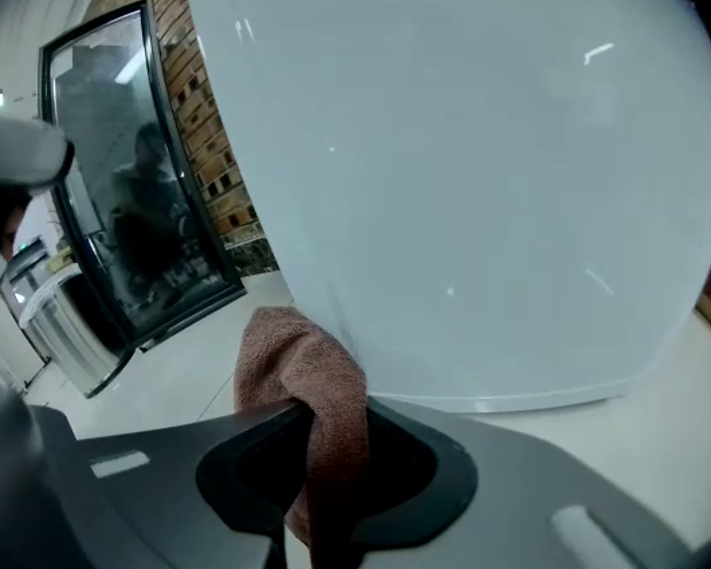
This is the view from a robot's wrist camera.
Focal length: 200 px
Camera-to-spot at column 183, row 176 range (inches)? ~14.1 in
Which one's further back, the spot at column 162, row 282 or the spot at column 368, row 424? The spot at column 162, row 282
checking depth order, the spot at column 344, row 363 or the spot at column 200, row 181 nearer the camera? The spot at column 344, row 363
Check whether the distance from the camera to the spot at column 212, row 294 exceeds 33 in. No
how far the spot at column 368, row 424 from the spot at column 162, row 282
Report lengths in inches. ~23.2 in
How far away from the viewer does the spot at column 311, row 381 sit (inches)? ~3.6 in
